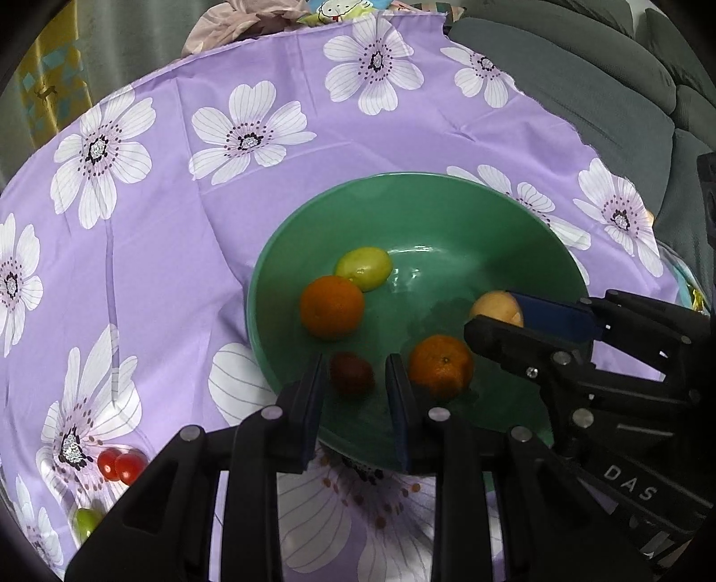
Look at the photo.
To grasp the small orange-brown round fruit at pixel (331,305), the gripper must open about 4.2 cm.
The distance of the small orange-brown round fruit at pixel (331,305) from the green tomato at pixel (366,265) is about 4.8 cm.
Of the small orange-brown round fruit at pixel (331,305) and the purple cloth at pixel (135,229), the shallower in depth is the small orange-brown round fruit.
